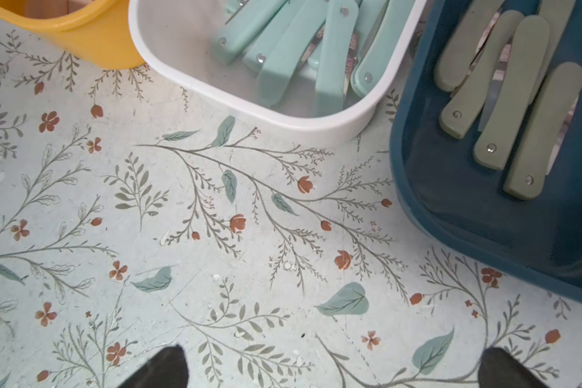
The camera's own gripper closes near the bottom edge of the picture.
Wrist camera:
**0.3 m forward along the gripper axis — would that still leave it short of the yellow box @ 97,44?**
No.

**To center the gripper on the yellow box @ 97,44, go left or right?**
Left.

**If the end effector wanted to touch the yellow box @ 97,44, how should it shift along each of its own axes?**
0.164 m left, 0.077 m up and 0.167 m forward.

